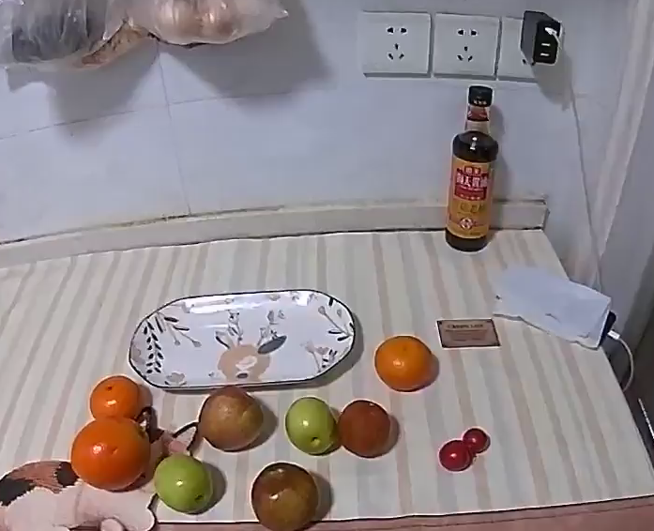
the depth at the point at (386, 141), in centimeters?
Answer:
Looks like 82.1 cm.
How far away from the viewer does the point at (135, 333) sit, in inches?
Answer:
Its depth is about 27.8 in.
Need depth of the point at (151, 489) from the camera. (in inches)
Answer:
21.9 in, roughly.
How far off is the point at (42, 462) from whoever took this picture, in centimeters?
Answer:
Around 59.0 cm.
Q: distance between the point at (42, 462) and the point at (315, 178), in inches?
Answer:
Somewhere around 21.2 in.
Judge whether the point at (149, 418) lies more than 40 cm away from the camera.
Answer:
yep
